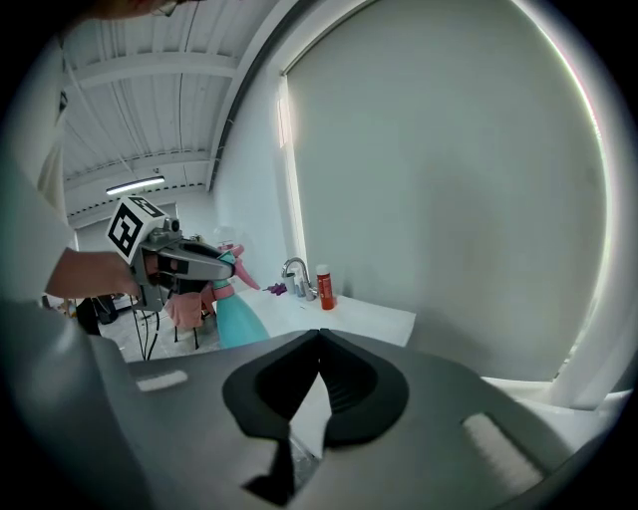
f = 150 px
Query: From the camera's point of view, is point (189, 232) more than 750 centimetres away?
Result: no
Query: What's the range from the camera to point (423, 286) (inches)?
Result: About 22.7 inches from the camera.
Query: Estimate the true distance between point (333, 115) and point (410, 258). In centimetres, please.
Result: Around 86.2 centimetres, point to point.
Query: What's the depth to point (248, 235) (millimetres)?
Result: About 1651 millimetres.
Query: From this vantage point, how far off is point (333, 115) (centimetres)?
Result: Estimated at 66.8 centimetres.
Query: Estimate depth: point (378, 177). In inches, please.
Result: I'd say 24.1 inches.
